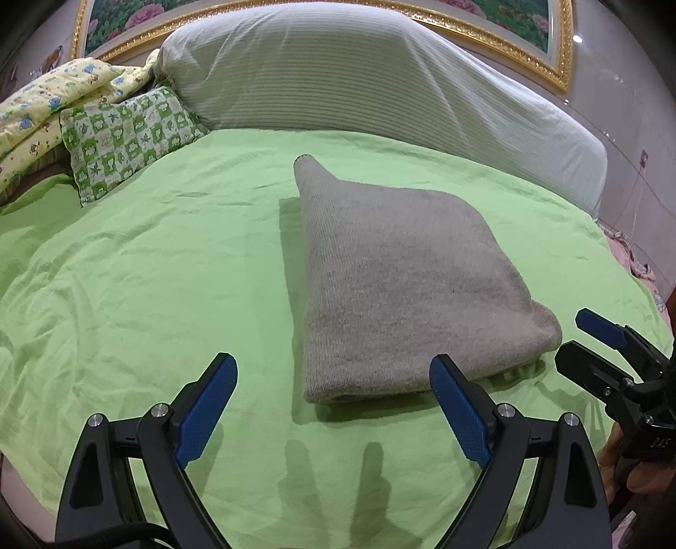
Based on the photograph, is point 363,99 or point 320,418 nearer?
point 320,418

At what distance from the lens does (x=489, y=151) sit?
53.5 centimetres

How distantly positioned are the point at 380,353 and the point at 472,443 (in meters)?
0.093

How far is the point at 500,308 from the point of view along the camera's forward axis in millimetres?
186

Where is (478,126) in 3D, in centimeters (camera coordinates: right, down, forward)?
(34.9, -38.6, 49.4)

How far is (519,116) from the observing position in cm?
47.9

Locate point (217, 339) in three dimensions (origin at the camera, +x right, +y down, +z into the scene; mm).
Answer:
(-91, 44, 182)

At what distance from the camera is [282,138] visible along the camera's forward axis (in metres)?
0.525

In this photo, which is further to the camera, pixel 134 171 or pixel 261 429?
pixel 134 171

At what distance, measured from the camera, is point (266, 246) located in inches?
10.75

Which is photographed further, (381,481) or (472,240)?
(472,240)

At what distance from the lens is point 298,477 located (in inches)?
4.73

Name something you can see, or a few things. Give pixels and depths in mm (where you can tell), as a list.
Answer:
- bed [126,295]: 193 mm
- big striped bolster [359,76]: 428 mm
- green checked pillow [126,135]
- folded grey garment [402,287]: 187 mm

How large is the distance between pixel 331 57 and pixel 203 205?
0.421m

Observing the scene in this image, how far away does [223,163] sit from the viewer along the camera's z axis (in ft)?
1.404

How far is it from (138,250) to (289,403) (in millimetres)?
248

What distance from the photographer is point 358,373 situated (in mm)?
147

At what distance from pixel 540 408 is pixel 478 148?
0.611 meters
